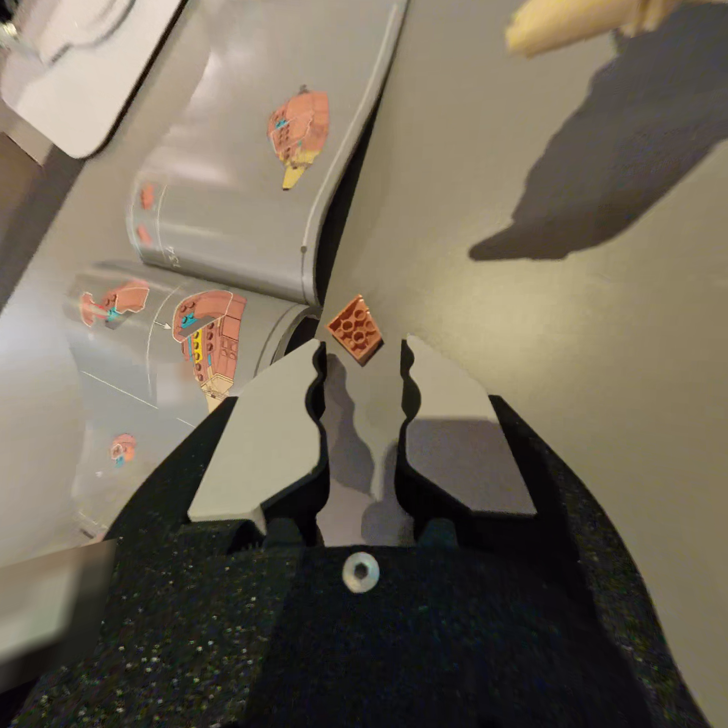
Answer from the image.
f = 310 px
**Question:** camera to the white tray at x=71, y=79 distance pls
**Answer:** About 24.0 cm.

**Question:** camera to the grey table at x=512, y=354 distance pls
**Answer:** About 13.4 cm.

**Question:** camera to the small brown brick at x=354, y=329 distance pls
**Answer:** About 14.7 cm.

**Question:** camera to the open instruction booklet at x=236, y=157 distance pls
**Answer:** About 16.6 cm.

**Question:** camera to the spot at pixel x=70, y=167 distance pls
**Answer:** About 23.7 cm.

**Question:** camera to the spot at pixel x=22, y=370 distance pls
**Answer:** About 23.3 cm.

